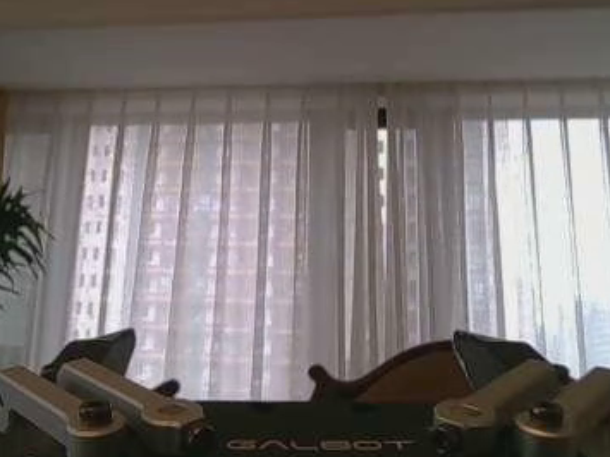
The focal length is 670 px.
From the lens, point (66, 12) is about 2.62 m away.
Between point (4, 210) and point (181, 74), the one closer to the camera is point (4, 210).
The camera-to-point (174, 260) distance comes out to 3.30 m.
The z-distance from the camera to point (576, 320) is 3.10 m.
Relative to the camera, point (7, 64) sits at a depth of 3.02 m.
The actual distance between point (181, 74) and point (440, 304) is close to 1.64 m.
